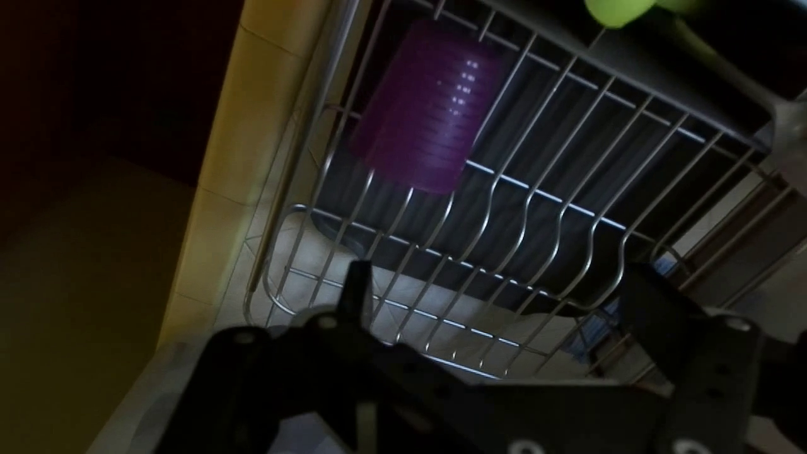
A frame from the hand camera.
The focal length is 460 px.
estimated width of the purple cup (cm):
7.4
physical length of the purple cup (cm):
10.8
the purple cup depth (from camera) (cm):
29.3
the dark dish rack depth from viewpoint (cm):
36.7
